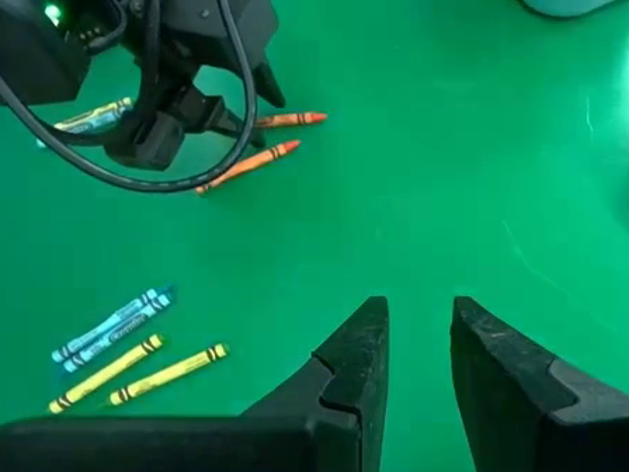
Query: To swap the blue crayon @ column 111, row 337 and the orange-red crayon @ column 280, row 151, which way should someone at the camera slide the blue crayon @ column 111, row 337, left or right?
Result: right
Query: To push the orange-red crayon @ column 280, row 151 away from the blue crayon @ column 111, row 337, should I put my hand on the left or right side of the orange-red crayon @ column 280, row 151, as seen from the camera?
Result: left
